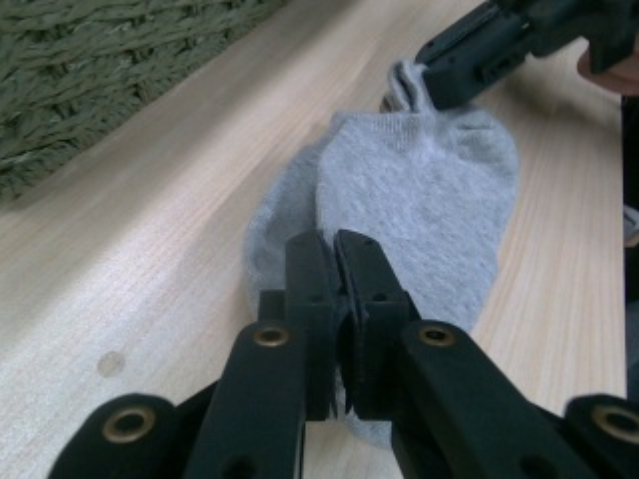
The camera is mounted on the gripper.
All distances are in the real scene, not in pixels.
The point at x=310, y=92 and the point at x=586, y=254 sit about 143 mm from each other.
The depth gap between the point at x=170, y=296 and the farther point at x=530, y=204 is 89 mm.
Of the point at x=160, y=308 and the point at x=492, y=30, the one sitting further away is the point at x=492, y=30.
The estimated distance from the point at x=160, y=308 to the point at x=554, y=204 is 188 mm.
